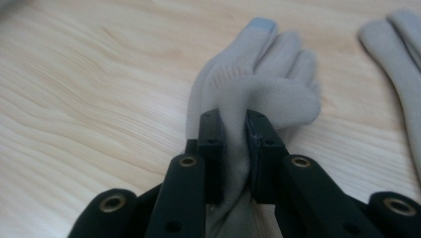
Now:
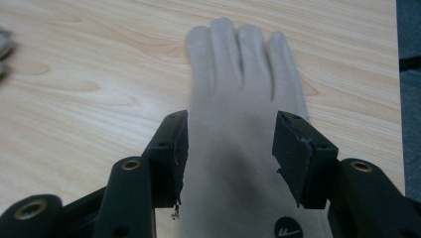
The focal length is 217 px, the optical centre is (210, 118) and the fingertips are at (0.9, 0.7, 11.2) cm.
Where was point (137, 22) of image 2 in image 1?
[293, 18]
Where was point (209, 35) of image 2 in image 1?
[394, 27]
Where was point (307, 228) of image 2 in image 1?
out of view
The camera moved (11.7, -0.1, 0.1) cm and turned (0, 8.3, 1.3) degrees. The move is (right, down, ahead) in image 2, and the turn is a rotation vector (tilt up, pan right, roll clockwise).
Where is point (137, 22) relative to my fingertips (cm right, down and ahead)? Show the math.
Match in image 1: (293, 18)
Lens distortion: small
With the camera's turn undone = (293, 18) rotated by (0, -8.3, -1.3) degrees = (256, 21)
Shift in x = 256 − 137 = 119 px
Pixels from centre = 256 − 210 = 46 px
Depth = (focal length × move right − pixels from centre × move ahead) / shift = (217 × 11.7 − 46 × 0.1) / 119 = (2538.9 − 4.6) / 119 = 2534.3 / 119 = 21.3 cm
Right of the camera ≈ -7.2 cm
Down from the camera ≈ -9.6 cm
Offset = (right, down, depth) − fingertips = (-7.2, -9.6, 21.3) − (0.9, 0.7, 11.2) = (-8.1, -10.3, 10.1) cm
Between the fingers? no
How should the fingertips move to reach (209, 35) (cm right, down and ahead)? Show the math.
Match in image 1: (394, 27)
Lens distortion: small
With the camera's turn undone = (394, 27) rotated by (0, -8.3, -1.3) degrees = (344, 33)
Shift in x = 344 − 209 = 135 px
Pixels from centre = 344 − 210 = 134 px
Depth = (focal length × move right − pixels from centre × move ahead) / shift = (217 × 11.7 − 134 × 0.1) / 135 = (2538.9 − 13.4) / 135 = 2525.5 / 135 = 18.7 cm
Right of the camera = (x − centre x) × depth / focal length = (209 − 210) × 18.7 / 217 = -0.1 cm
Down from the camera = (y − centre y) × depth / focal length = (35 − 118) × 18.7 / 217 = -7.2 cm
Offset = (right, down, depth) − fingertips = (-0.1, -7.2, 18.7) − (0.9, 0.7, 11.2) = (-1.0, -7.9, 7.5) cm
Between the fingers? no
